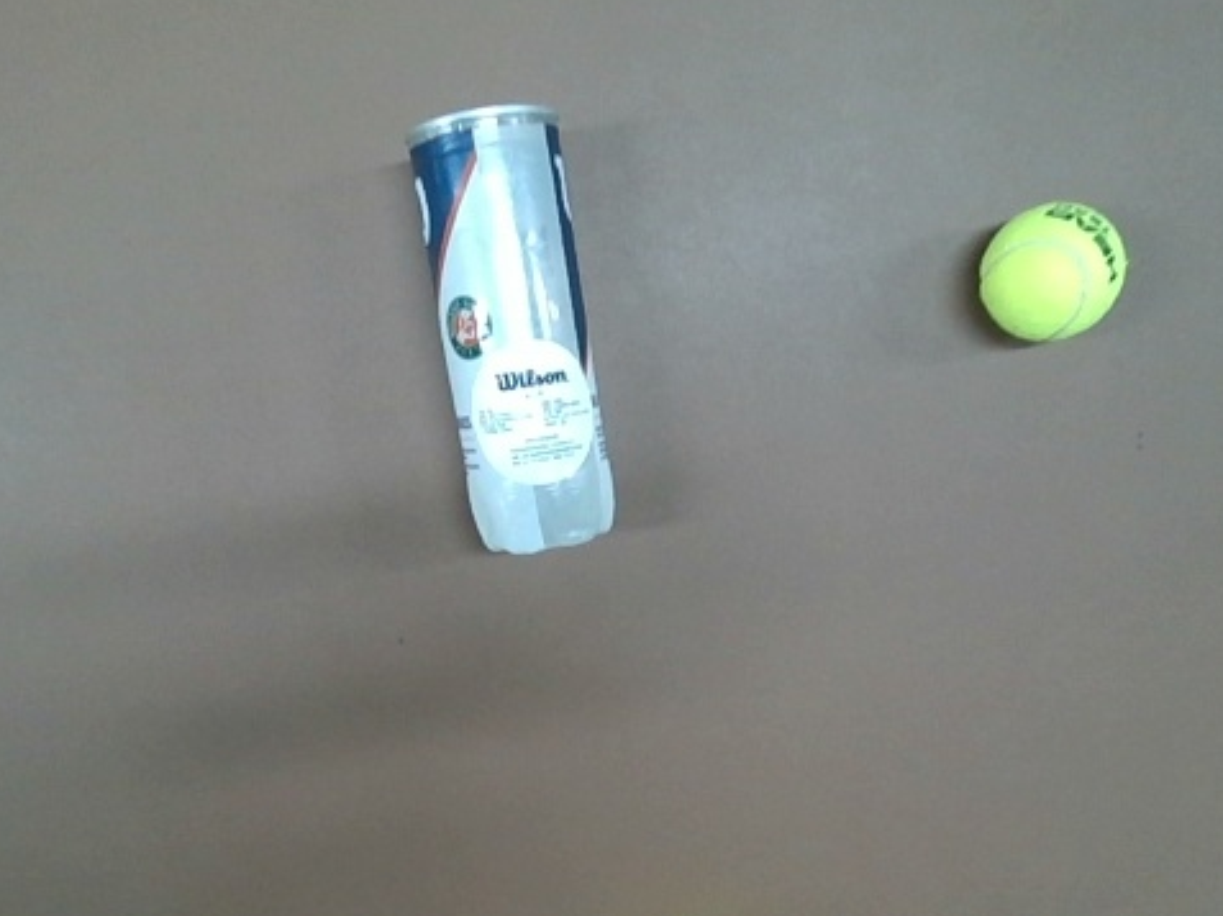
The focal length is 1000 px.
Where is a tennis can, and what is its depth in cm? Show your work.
Position in the image: (508, 327)
Edges: (479, 108), (548, 546)
Apparent size = √((548 - 479)² + (546 - 108)²) = 443 px
Actual size ≈ 20.8 cm
Depth = focal length × actual size / apparent size = 1000 × 20.8 / 443 = 47.0 cm
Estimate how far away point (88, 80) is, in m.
0.518
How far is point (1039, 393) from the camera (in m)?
0.544
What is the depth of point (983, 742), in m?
0.592
